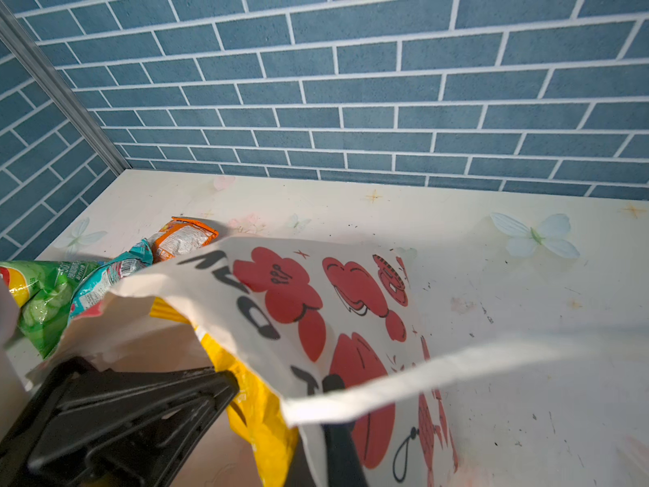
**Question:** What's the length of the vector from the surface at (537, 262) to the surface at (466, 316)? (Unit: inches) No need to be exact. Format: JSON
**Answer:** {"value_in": 5}

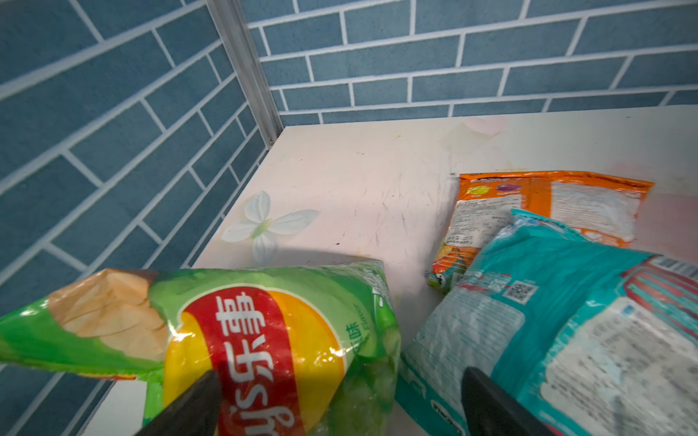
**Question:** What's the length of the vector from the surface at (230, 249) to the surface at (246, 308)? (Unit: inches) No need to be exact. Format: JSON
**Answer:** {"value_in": 8}

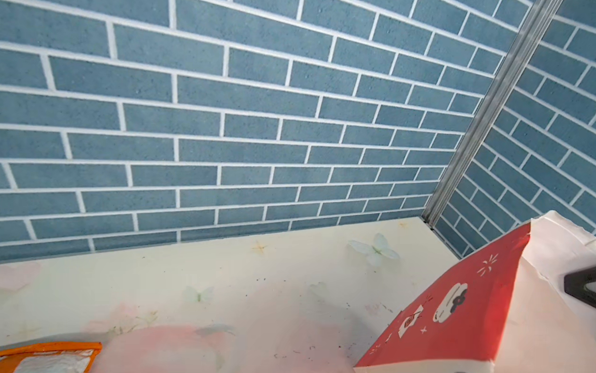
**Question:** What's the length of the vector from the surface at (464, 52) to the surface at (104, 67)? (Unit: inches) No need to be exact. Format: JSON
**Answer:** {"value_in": 23}

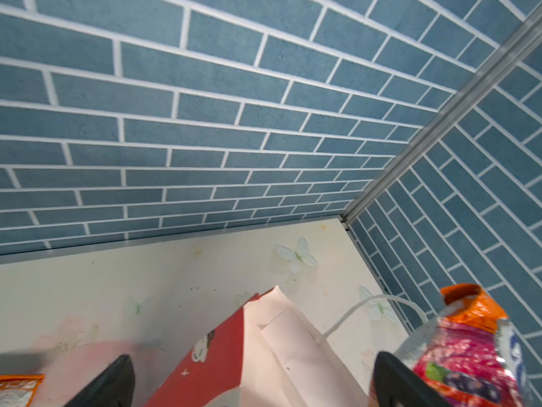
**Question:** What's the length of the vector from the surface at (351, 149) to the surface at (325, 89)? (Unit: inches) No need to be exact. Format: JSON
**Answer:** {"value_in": 8}

